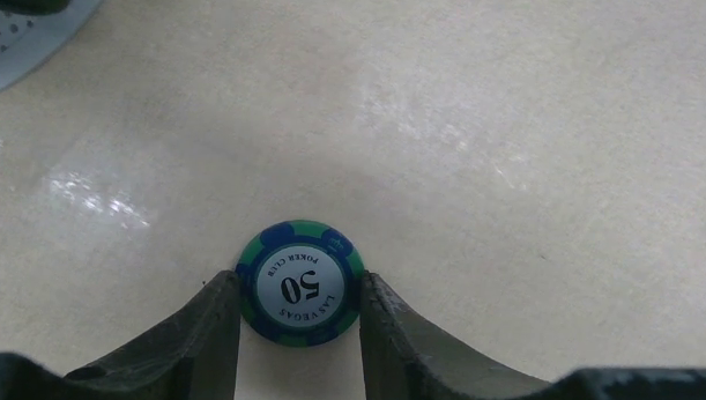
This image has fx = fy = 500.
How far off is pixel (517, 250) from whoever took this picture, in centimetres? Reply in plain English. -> In camera coordinates, pixel (517, 250) has a depth of 15.8 centimetres.
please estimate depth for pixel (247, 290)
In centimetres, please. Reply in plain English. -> The distance between the lens and pixel (247, 290) is 14.6 centimetres.
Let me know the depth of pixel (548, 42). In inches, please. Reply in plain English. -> Pixel (548, 42) has a depth from the camera of 5.8 inches.
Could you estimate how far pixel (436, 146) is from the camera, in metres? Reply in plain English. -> Relative to the camera, pixel (436, 146) sits at a depth of 0.149 metres.
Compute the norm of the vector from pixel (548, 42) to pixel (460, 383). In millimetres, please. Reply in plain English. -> From pixel (548, 42) to pixel (460, 383) it is 111 millimetres.
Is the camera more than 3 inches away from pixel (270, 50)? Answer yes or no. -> Yes
